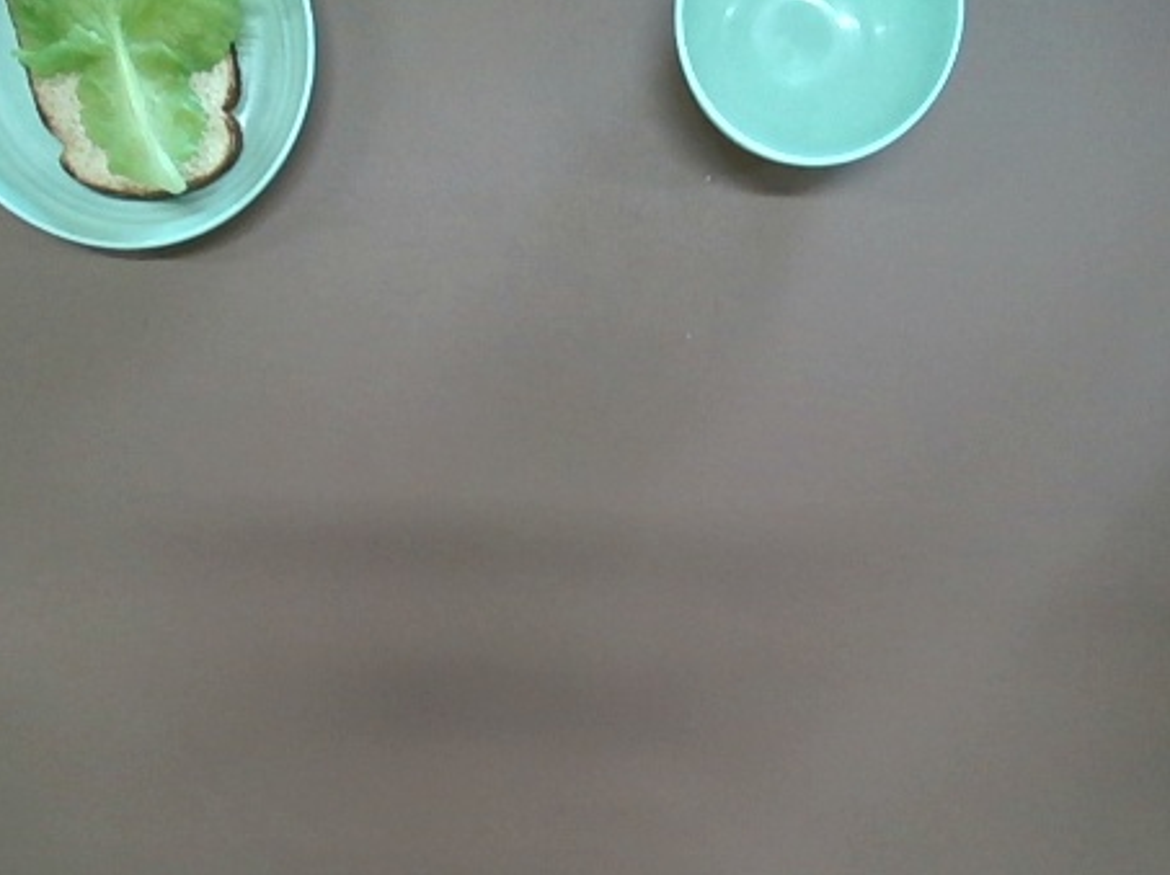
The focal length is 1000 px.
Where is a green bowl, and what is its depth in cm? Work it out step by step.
Position in the image: (820, 14)
Opposite edges: (677, 36), (959, 36)
Size in pixels = 959 − 677 = 282 px
Actual size ≈ 13.2 cm
Depth = focal length × actual size ÷ size in pixels = 1000 × 13.2 ÷ 282 = 46.8 cm
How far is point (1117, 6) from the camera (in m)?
0.508
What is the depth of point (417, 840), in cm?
59.8
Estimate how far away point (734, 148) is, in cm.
52.3
